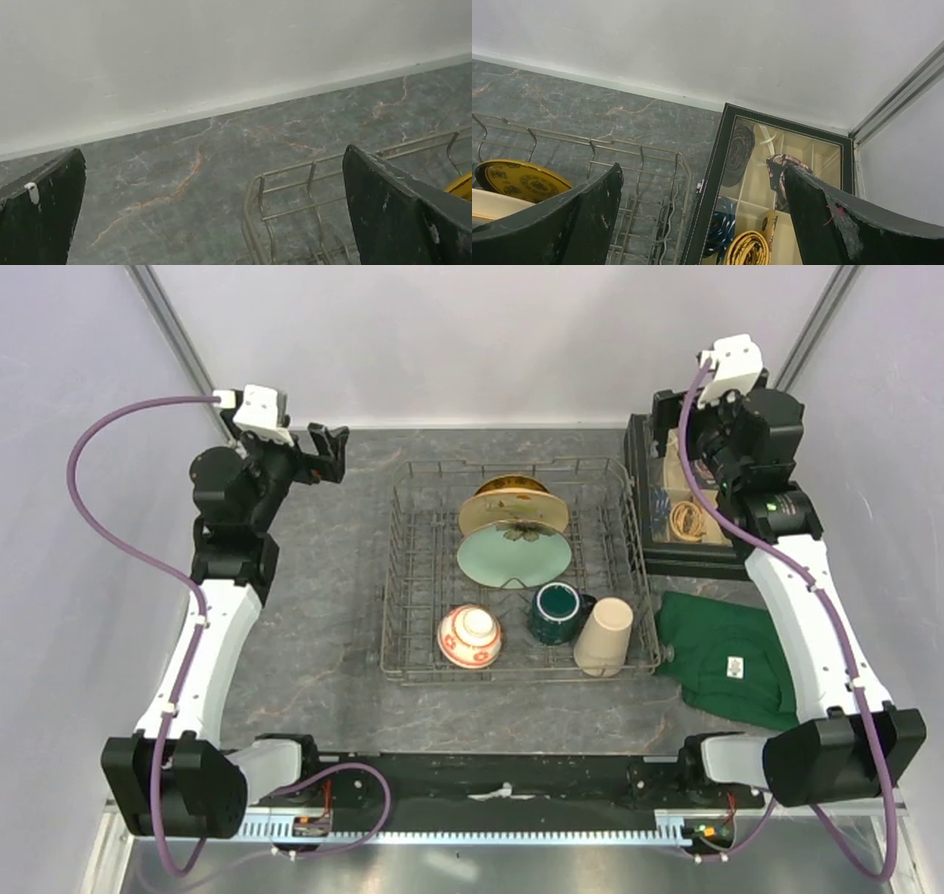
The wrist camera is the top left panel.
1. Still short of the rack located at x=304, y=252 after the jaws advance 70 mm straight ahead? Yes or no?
yes
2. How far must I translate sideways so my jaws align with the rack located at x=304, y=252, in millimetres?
right by 98 mm
